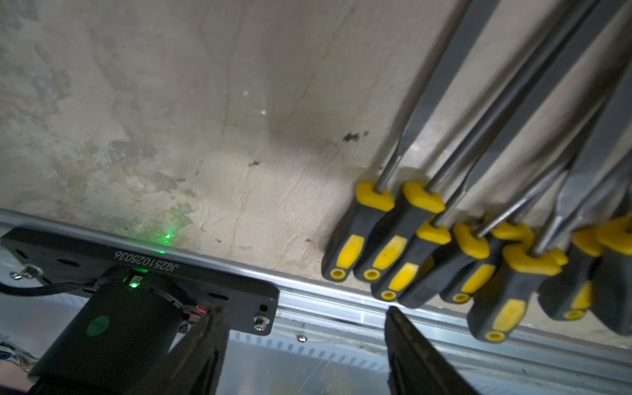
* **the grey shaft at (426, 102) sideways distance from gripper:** Right 0.042 metres.
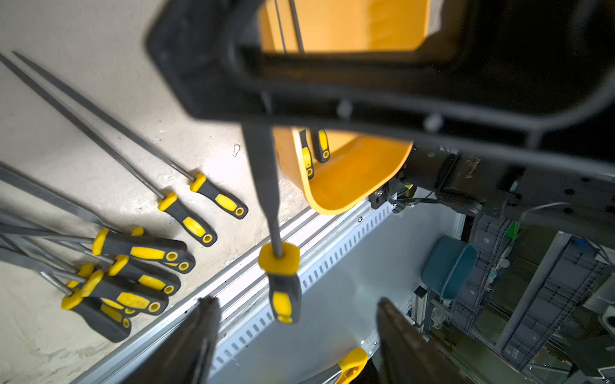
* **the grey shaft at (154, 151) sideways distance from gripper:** Left 0.108 metres.
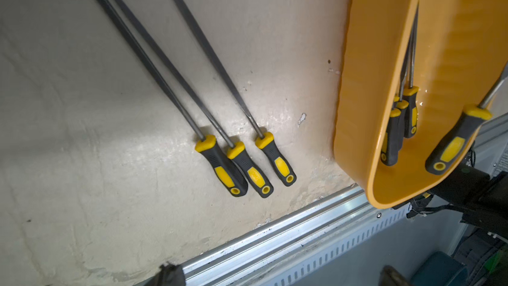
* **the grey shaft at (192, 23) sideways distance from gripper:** Left 0.054 metres.
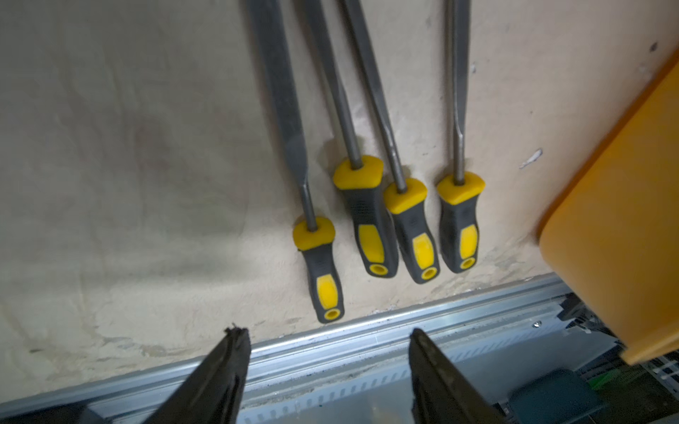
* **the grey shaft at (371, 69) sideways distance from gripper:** Right 0.012 metres.
